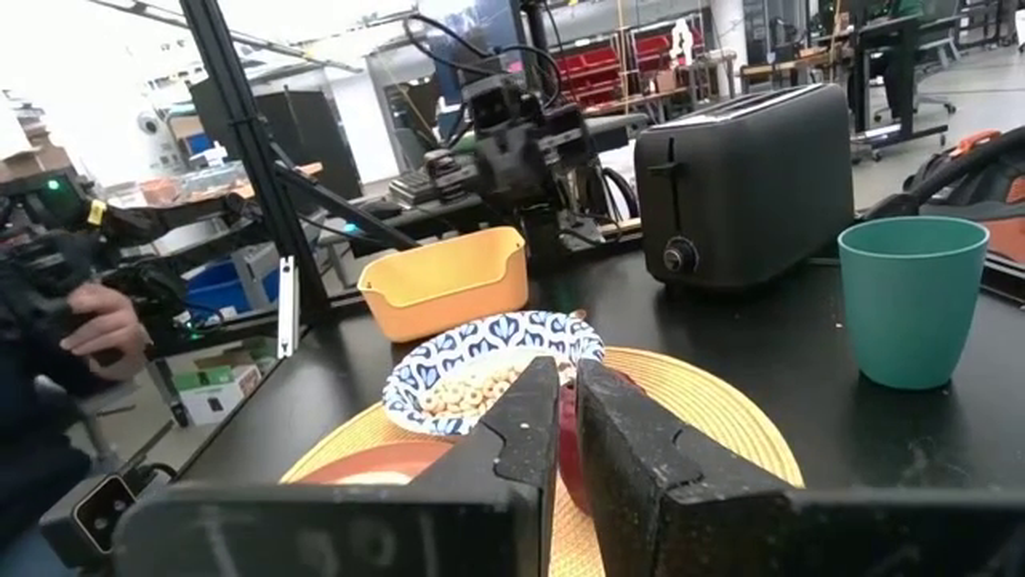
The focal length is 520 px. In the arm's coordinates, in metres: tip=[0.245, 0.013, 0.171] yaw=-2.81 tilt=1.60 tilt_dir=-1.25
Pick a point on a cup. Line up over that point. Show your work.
Cup: at (908, 286)
Spot straight below the gripper: below the picture
Error right in the picture ≈ 0.208 m
Error up in the picture ≈ 0.199 m
Picture right, in the arm's axes = (cos(yaw), sin(yaw)) = (cos(-2.81), sin(-2.81)) = (-0.946, -0.326)
Picture up, in the arm's axes = (-sin(yaw), cos(yaw)) = (0.326, -0.946)
Move = error right × picture right + error up × picture up = 0.208 × (-0.946, -0.326) + 0.199 × (0.326, -0.946) = (-0.132, -0.256) m
Goal = tip + move = (0.245, 0.013) + (-0.132, -0.256) = (0.113, -0.243) m
Distance to move = √((-0.132)² + (-0.256)²) = 0.288 m
Lined up to begin with (within 0.02 m)? 0.288 ≥ 0.02, so no
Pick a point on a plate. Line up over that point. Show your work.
Plate: at (553, 334)
Spot straight below the gripper: below the picture
Error right in the picture ≈ -0.014 m
Error up in the picture ≈ 0.343 m
Picture right, in the arm's axes = (cos(yaw), sin(yaw)) = (cos(-2.81), sin(-2.81)) = (-0.946, -0.326)
Picture up, in the arm's axes = (-sin(yaw), cos(yaw)) = (0.326, -0.946)
Move = error right × picture right + error up × picture up = -0.014 × (-0.946, -0.326) + 0.343 × (0.326, -0.946) = (0.125, -0.320) m
Goal = tip + move = (0.245, 0.013) + (0.125, -0.320) = (0.370, -0.307) m
Distance to move = √(0.125² + (-0.320)²) = 0.344 m
Lined up to begin with (within 0.02 m)? 0.344 ≥ 0.02, so no
